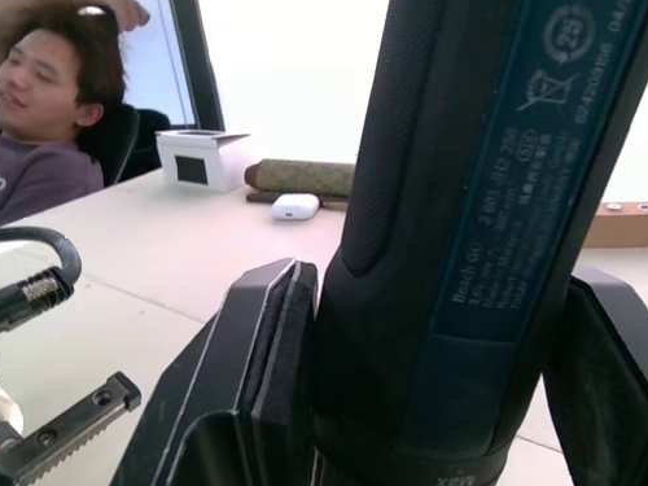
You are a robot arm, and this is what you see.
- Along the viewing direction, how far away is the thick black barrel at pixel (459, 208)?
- ~6.0 centimetres
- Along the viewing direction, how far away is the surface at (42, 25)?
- ~106.0 centimetres
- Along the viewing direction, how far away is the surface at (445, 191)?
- ~6.0 centimetres
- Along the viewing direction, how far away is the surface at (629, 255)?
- ~44.8 centimetres
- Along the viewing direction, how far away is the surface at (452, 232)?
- ~6.1 centimetres
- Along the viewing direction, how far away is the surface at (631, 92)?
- ~5.7 centimetres
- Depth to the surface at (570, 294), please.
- ~7.3 centimetres
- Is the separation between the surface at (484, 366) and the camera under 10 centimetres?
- yes
